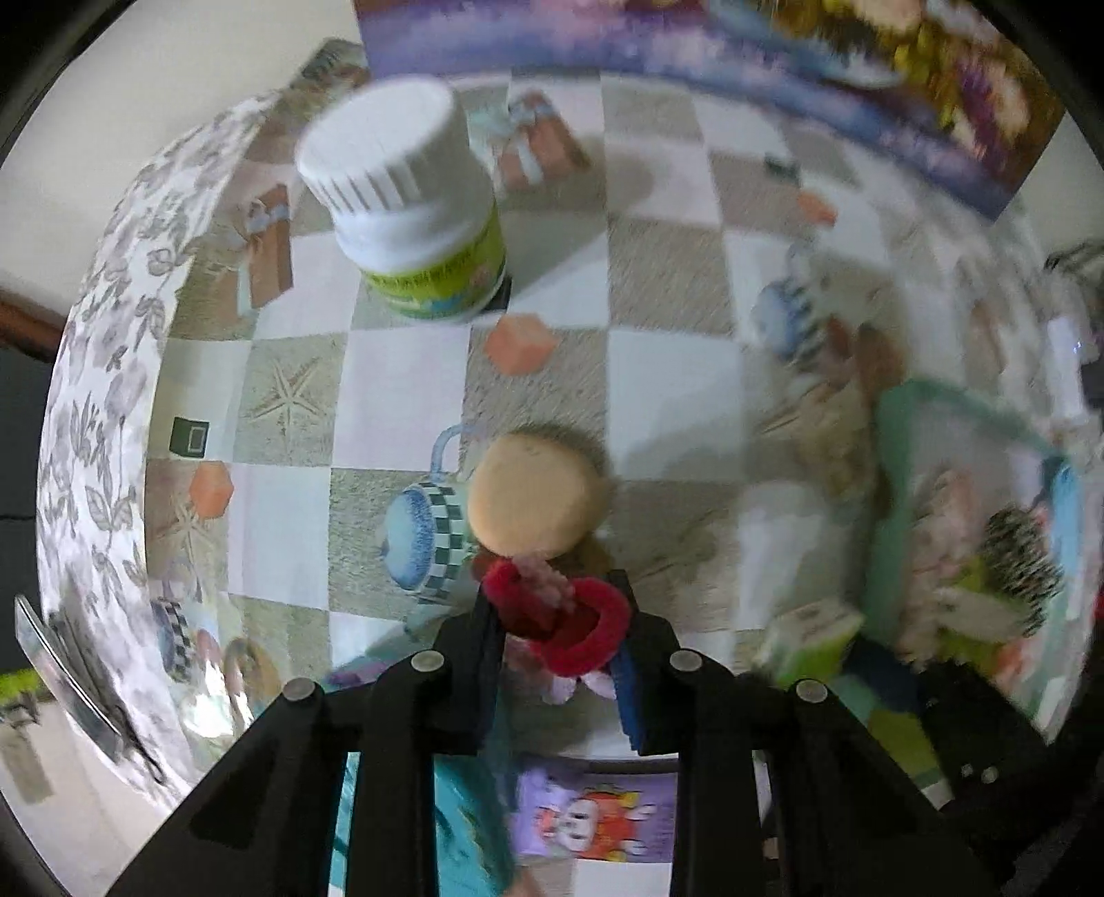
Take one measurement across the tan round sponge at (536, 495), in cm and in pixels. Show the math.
True span: about 5.3 cm
Endpoints: (468, 492), (604, 499)
Apparent span = sqrt((604 - 468)^2 + (499 - 492)^2) = 136 px
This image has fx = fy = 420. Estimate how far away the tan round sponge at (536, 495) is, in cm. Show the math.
Depth = focal length * true span / apparent span = 420 * 5.3 / 136 = 16.4 cm
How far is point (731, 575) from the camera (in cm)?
17.1
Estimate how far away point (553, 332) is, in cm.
18.1
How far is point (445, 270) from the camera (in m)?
0.133
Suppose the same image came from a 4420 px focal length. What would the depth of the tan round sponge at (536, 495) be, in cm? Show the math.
Depth = focal length * true span / apparent span = 4420 * 5.3 / 136 = 172.2 cm
